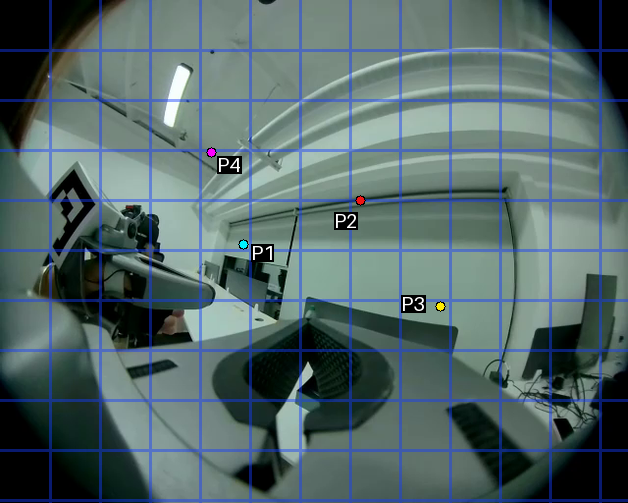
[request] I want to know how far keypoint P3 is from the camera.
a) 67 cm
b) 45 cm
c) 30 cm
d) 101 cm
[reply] a) 67 cm
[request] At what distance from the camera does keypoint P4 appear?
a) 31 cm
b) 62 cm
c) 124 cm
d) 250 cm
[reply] d) 250 cm
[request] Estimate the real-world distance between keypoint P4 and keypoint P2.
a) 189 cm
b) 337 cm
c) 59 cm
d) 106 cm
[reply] b) 337 cm
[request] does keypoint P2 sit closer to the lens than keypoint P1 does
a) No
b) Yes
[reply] b) Yes
